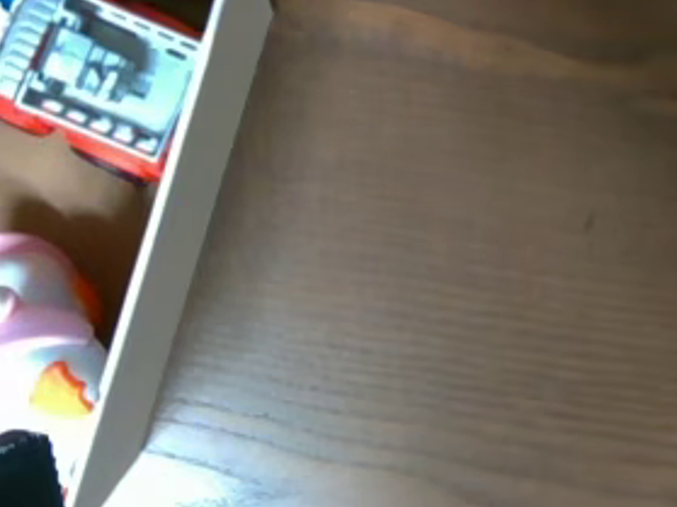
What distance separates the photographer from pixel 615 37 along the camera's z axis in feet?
1.033

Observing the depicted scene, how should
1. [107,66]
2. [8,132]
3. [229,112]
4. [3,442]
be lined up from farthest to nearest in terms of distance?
[8,132] → [229,112] → [107,66] → [3,442]

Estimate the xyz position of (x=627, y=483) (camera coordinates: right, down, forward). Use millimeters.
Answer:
(123, 98, 328)

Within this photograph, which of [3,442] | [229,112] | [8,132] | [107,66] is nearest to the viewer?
[3,442]

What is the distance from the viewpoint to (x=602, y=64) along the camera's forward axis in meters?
0.316

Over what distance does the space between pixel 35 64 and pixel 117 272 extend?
9.3cm

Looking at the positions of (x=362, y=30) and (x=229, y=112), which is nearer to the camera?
(x=229, y=112)

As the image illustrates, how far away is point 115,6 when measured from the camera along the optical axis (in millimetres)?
256

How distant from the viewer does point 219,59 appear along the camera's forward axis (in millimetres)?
234

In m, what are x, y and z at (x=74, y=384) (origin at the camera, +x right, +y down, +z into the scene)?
(-0.075, 0.037, 0.236)

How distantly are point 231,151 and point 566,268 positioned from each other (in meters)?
0.145

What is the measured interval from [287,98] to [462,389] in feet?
0.453

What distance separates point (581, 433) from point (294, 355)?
124mm

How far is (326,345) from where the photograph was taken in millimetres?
323

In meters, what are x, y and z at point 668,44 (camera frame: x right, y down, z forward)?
(0.139, -0.088, 0.315)

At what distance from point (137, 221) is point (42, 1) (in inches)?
3.58

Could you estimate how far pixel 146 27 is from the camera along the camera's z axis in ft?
0.838

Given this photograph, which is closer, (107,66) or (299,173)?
(107,66)

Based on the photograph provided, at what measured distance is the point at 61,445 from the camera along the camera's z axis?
232 mm

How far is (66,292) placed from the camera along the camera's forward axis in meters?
0.286

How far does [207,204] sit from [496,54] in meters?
0.130

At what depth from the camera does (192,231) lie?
285 mm
